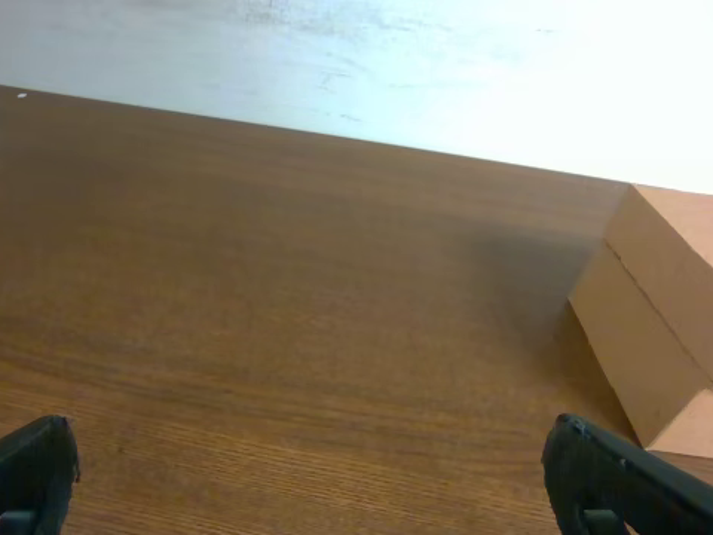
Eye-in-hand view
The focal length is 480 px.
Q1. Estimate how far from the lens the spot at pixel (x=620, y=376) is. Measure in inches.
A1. Roughly 12.5 in.

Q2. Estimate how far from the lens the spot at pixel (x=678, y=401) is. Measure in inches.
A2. Roughly 10.5 in.

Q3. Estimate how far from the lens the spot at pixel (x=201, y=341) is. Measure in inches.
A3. Roughly 11.7 in.

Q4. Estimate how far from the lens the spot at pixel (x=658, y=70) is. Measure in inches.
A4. Roughly 20.7 in.

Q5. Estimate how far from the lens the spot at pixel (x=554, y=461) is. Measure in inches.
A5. Roughly 3.8 in.

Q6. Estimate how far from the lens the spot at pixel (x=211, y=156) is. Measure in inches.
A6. Roughly 19.9 in.

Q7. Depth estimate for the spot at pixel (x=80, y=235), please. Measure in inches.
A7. Roughly 14.4 in.

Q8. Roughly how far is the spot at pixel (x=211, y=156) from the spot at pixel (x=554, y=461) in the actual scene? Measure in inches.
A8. Roughly 18.8 in.

